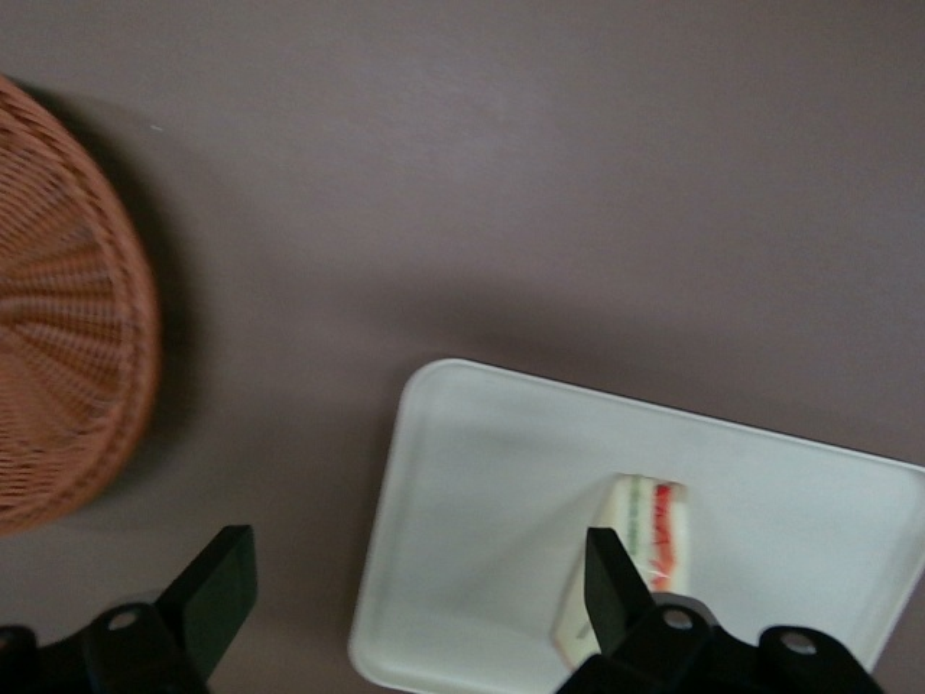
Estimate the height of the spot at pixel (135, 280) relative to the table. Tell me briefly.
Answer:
The spot at pixel (135, 280) is 0.062m above the table.
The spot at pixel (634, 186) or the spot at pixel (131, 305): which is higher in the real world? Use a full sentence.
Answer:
Of the spot at pixel (634, 186) and the spot at pixel (131, 305), the spot at pixel (131, 305) is higher.
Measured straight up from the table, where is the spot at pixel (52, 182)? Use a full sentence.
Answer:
Measured up from the table, the spot at pixel (52, 182) is at 0.017m.
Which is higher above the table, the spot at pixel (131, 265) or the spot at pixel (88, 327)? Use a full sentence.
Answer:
Of the spot at pixel (131, 265) and the spot at pixel (88, 327), the spot at pixel (131, 265) is higher.
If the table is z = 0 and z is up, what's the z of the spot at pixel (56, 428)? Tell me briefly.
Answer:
The spot at pixel (56, 428) is 0.015m above the table.
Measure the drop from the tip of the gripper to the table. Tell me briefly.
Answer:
The tool tip's height over the table is 0.212m.
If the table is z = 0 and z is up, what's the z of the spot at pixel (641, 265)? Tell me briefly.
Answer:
The spot at pixel (641, 265) is 0.000m above the table.
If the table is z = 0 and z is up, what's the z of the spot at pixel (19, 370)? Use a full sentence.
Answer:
Measured up from the table, the spot at pixel (19, 370) is at 0.015m.
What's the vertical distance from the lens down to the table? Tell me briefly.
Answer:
The lens's height over the table is 0.358m.
